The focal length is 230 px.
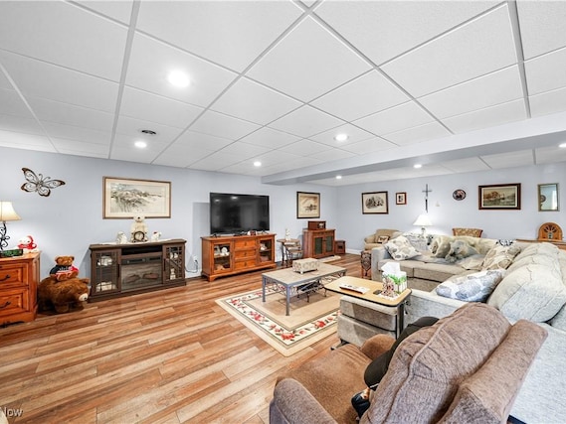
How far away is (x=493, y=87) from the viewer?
67.0 inches

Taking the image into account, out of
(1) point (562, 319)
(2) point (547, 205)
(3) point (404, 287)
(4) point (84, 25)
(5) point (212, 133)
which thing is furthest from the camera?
(2) point (547, 205)

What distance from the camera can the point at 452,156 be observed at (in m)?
3.00

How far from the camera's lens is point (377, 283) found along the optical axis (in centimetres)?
256

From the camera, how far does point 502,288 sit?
5.40 ft

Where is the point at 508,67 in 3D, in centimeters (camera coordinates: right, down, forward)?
(144, -92, 146)

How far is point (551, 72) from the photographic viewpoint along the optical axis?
1.51 m

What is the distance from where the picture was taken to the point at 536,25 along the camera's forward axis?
1134mm

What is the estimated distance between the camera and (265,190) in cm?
610

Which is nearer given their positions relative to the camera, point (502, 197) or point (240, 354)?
point (240, 354)

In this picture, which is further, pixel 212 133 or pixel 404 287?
pixel 212 133

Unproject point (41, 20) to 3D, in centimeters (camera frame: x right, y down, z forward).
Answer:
(-116, -92, 113)

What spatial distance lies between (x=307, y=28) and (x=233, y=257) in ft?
14.2

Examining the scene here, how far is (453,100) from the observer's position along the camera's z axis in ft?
6.26

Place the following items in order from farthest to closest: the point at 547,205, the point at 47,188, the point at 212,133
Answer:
the point at 547,205, the point at 47,188, the point at 212,133

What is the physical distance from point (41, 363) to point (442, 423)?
3143 mm

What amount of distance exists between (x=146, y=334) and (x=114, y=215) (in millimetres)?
2399

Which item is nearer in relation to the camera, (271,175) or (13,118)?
(13,118)

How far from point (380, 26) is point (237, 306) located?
3.37 m

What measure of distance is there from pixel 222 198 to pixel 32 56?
372 cm

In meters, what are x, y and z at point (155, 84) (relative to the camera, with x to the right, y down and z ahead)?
(-0.92, -0.92, 1.70)

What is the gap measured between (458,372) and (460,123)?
2.57 meters

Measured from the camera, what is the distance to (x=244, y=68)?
150 cm
